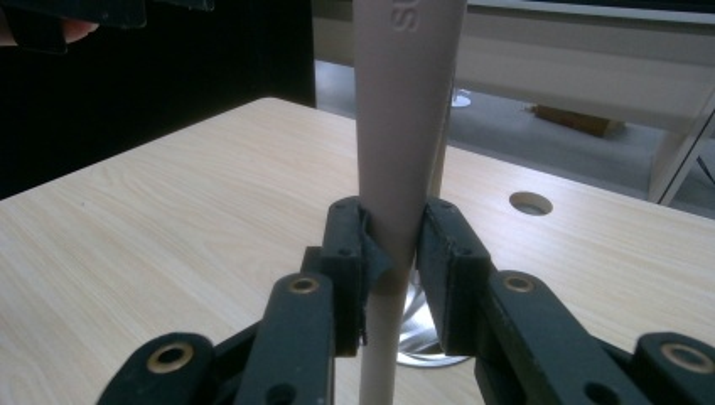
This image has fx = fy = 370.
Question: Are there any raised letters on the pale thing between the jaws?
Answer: Yes, there are some raised letters near its top.

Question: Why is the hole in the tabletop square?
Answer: The hole in the tabletop is actually rounded, not square.

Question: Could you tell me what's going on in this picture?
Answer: A dark two-jawed gripper is holding a long, pale, upright object above a light wood-grain tabletop. A shiny round metal piece sits on the table behind it, and a grey floor and other furniture show in the background.

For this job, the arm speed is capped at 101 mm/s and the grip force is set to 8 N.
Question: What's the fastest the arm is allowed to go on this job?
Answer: The arm speed is capped at 101 mm/s.

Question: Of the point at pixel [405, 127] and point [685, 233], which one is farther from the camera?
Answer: point [685, 233]

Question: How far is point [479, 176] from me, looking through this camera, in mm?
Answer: approx. 499 mm

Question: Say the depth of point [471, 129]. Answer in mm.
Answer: approx. 2157 mm

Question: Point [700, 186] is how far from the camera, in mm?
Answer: approx. 1550 mm

